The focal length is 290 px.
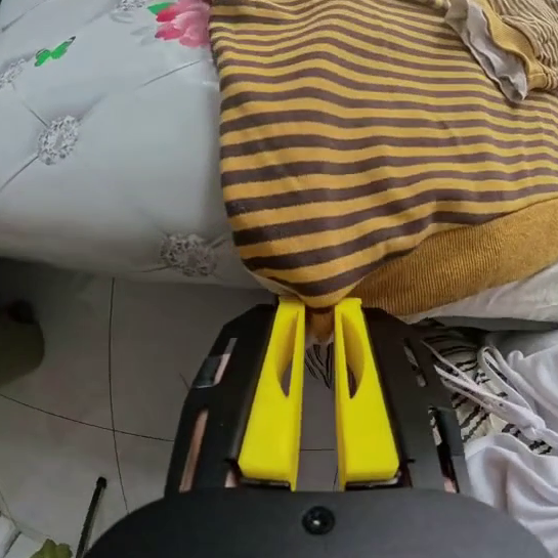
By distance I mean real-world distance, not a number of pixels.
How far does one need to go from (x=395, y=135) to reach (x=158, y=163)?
0.409 feet

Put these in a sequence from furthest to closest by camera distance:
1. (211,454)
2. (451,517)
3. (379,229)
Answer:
(379,229) > (211,454) > (451,517)

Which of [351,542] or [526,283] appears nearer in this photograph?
[351,542]

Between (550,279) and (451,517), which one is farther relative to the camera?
(550,279)

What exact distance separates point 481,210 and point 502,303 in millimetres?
76

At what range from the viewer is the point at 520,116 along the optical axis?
15.9cm

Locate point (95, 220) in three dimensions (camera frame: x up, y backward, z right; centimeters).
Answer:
(3.2, -14.1, -10.1)

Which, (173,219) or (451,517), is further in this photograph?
(173,219)

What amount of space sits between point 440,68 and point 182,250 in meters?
0.211

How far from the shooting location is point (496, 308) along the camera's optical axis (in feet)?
0.552

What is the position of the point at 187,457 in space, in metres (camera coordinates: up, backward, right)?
(-0.044, -0.063, -0.024)

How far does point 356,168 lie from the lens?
12.7cm

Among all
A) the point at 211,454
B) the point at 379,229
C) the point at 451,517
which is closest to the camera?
the point at 451,517

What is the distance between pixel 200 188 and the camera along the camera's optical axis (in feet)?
0.462

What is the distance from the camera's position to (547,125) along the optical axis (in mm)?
160

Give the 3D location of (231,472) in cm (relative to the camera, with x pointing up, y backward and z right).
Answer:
(-4.6, -5.9, -1.3)

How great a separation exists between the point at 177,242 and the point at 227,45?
118 millimetres

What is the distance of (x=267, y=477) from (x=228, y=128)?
134 millimetres

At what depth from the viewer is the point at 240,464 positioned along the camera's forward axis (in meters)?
0.060

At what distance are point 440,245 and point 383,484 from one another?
0.127m

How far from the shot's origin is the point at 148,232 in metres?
0.145

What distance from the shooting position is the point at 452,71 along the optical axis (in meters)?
0.154

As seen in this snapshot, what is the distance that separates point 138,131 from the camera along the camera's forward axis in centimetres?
13.6
